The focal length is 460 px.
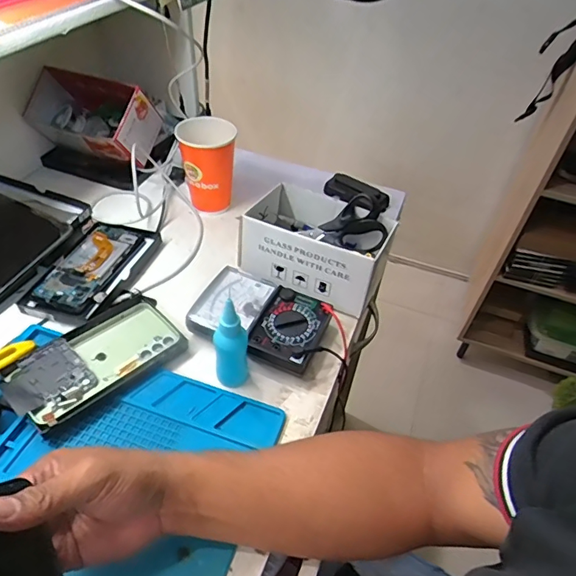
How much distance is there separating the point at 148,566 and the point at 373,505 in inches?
7.60

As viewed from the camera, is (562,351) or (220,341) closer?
(220,341)

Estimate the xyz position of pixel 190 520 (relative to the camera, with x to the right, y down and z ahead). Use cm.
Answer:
(-7.6, 18.2, 36.2)

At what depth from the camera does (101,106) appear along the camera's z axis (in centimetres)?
80.2

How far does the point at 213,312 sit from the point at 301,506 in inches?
9.58

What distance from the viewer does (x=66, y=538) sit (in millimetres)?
337

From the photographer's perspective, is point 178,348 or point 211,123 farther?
point 211,123

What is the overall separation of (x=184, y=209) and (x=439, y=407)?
102.1 cm

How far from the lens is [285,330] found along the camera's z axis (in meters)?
0.531

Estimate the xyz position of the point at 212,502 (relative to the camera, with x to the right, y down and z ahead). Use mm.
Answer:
(-60, 169, 365)

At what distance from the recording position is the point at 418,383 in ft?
4.739

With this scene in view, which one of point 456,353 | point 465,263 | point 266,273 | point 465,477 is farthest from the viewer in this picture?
point 465,263

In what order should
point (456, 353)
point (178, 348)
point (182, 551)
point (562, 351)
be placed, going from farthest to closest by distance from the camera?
point (456, 353) > point (562, 351) > point (178, 348) > point (182, 551)

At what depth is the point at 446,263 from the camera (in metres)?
1.715

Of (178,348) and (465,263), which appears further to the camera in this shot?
(465,263)

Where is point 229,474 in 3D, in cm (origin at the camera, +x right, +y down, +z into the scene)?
(-4.8, 15.1, 37.6)

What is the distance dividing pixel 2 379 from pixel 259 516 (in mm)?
302

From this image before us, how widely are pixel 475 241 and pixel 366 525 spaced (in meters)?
1.402

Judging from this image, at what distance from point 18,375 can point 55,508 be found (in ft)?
0.749

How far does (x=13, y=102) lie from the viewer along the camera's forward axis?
0.738 m

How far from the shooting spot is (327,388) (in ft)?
1.708

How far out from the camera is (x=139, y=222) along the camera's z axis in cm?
69.5

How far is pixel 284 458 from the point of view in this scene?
0.396 metres
